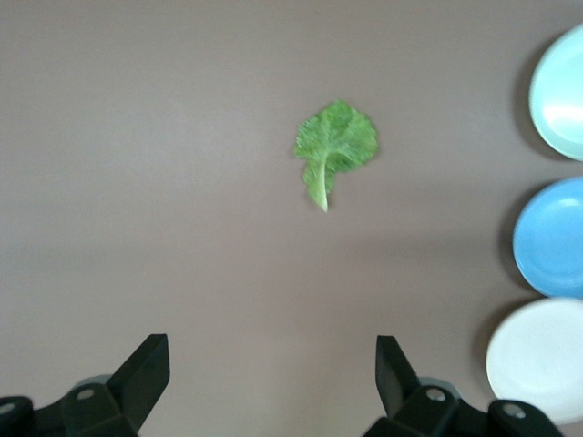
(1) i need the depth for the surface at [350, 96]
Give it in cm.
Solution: 56.7 cm from the camera.
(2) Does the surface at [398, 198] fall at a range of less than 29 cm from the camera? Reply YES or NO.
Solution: NO
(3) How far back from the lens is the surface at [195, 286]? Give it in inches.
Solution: I'd estimate 25.2 in.
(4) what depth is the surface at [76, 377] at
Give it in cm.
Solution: 68.7 cm.
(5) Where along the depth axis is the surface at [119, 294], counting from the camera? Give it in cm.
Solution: About 65.1 cm.
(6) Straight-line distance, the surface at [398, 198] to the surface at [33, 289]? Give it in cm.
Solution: Roughly 69.2 cm in a straight line.
